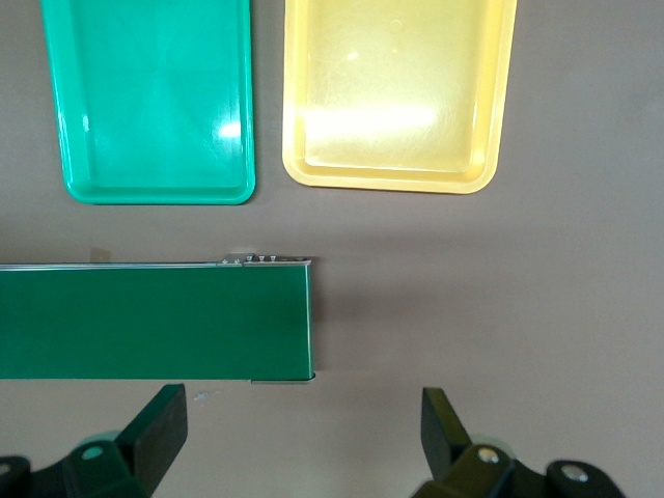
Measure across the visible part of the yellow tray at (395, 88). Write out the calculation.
True size: about 26.4 cm
Edge pixels: (284, 93), (504, 97)
Apparent size = sqrt((504 - 284)^2 + (97 - 93)^2) = 220 px
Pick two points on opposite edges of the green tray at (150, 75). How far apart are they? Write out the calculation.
True size: about 25.1 cm
Edge pixels: (55, 102), (251, 102)
Apparent size = 251 - 55 = 196 px
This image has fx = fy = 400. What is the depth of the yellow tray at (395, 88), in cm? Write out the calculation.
Distance = focal length * true size / apparent size = 400 * 26.4 / 220 = 48.0 cm
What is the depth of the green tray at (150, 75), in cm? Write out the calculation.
Distance = focal length * true size / apparent size = 400 * 25.1 / 196 = 51.2 cm
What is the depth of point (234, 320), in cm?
49.9
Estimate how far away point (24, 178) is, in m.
0.547
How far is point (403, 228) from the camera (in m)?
0.538
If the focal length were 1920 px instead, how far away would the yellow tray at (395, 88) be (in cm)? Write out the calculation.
Distance = focal length * true size / apparent size = 1920 * 26.4 / 220 = 230.4 cm
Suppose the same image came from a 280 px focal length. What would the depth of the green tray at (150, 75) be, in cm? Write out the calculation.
Distance = focal length * true size / apparent size = 280 * 25.1 / 196 = 35.9 cm
